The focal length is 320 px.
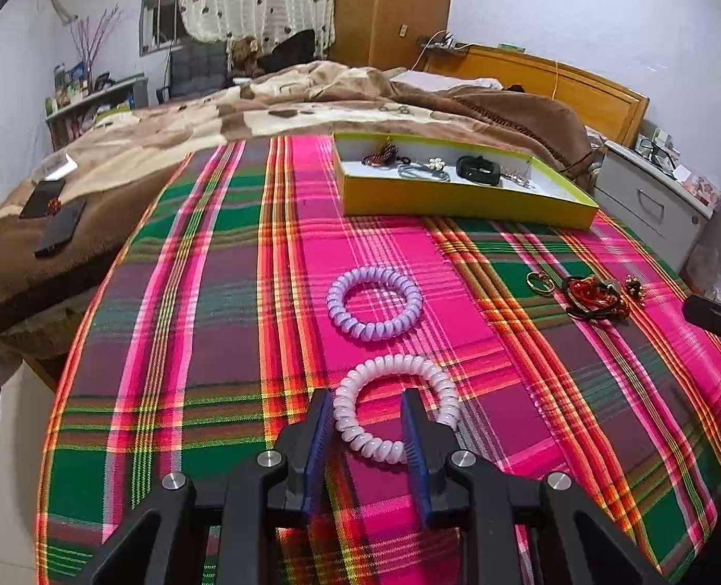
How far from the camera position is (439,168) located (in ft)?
1.076

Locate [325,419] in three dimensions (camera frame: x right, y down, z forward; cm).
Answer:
(-1.2, 4.2, 10.0)

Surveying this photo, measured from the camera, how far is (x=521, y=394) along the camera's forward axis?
0.456ft

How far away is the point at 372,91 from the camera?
3.769 ft

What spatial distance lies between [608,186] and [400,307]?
0.995 metres

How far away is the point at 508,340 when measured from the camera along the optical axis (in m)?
0.166

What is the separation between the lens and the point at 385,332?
0.519 feet

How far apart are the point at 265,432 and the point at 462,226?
219 mm

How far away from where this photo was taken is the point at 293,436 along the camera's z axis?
0.287 ft

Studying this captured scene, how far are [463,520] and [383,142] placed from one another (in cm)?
37.5

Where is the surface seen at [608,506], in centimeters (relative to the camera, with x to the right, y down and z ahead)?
(11.5, 9.7, 8.9)

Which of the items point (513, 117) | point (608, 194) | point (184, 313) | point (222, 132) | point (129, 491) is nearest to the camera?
point (129, 491)

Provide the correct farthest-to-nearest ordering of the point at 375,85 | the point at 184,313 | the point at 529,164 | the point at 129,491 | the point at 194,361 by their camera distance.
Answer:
the point at 375,85, the point at 529,164, the point at 184,313, the point at 194,361, the point at 129,491

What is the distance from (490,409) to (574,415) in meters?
0.051

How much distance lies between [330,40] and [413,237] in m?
2.658

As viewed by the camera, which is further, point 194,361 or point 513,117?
point 513,117

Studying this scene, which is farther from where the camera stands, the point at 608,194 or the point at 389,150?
the point at 608,194

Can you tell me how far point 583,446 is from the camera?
11.5 centimetres

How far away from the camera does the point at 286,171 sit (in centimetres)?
32.2

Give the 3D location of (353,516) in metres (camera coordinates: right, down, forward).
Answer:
(-0.003, 0.081, 0.095)

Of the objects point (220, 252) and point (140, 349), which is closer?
point (140, 349)

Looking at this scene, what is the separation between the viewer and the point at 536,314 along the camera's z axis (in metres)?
0.184

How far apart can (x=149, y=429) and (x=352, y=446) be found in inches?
3.58
